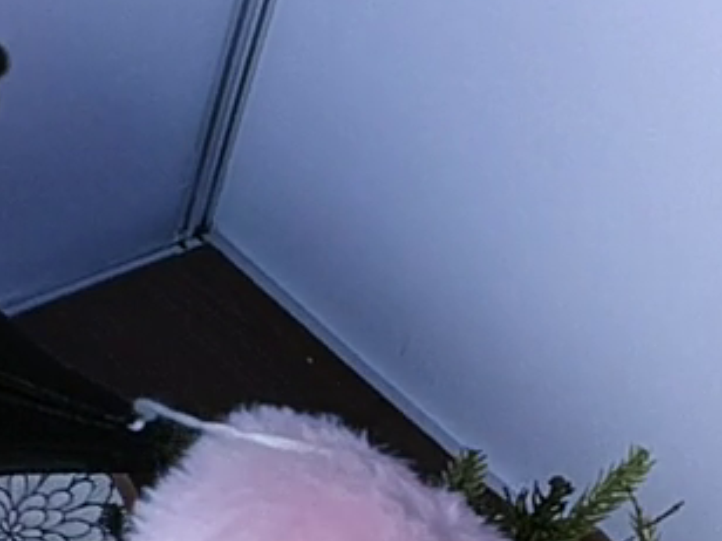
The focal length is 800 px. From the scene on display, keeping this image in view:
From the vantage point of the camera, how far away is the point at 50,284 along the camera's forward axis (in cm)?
79.8

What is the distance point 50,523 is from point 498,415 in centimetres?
44.3

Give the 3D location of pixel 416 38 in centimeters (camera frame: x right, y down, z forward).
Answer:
(5.3, -21.7, 72.5)

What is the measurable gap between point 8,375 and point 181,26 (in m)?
0.679

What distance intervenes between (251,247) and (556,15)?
462 mm

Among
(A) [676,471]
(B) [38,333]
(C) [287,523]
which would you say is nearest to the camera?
(C) [287,523]

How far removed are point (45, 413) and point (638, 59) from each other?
1.896ft

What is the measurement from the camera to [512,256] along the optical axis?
0.730 metres

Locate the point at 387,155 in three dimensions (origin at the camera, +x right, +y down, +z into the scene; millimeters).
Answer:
(27, -113, 783)

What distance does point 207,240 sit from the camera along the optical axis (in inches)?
37.35

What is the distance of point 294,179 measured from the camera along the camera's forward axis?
0.868 m

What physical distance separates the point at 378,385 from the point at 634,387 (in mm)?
276

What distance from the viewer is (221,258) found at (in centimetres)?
91.1

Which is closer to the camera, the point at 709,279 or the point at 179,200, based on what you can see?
the point at 709,279

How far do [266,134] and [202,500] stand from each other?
0.801 metres

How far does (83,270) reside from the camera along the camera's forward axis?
831 millimetres

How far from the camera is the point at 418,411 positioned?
832 mm

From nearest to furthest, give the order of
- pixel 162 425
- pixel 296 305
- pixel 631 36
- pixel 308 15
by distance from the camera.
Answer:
pixel 162 425 < pixel 631 36 < pixel 308 15 < pixel 296 305

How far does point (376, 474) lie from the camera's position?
0.327ft

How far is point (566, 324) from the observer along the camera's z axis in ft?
2.347

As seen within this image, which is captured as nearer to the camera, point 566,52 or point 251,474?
point 251,474

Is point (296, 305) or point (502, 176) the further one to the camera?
point (296, 305)

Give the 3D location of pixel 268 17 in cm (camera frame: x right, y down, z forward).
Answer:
(-9.7, -27.1, 81.9)
